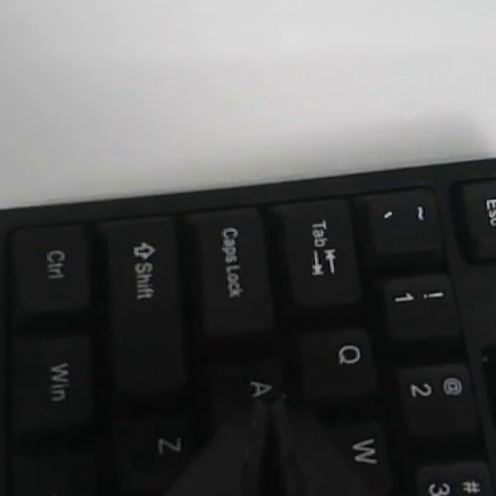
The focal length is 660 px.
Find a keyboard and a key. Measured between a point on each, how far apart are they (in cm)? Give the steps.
Keyboard: pixel (417, 302), depth ≈ 13.7 cm
Key: pixel (146, 322), depth ≈ 13.6 cm
Gap across the image ≈ 5.6 cm
Depth gap = 13.7 − 13.6 = 0.1 cm
Distance = √(gap across the image² + depth gap²) = √(5.6² + 0.1²) = 5.6 cm
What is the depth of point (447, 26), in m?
0.18
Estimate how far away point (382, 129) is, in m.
0.17
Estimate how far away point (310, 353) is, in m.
0.13
